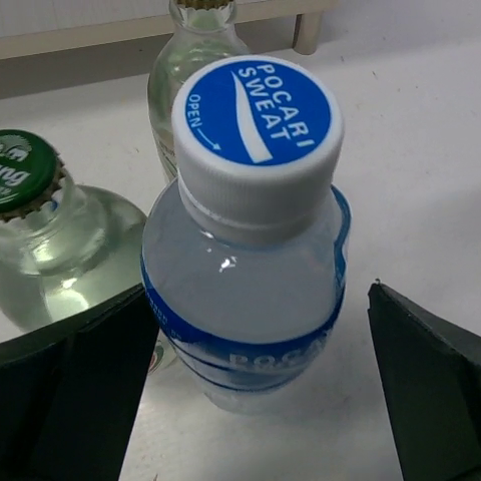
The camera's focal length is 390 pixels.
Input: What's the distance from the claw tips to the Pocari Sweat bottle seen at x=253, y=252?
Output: Around 67 millimetres
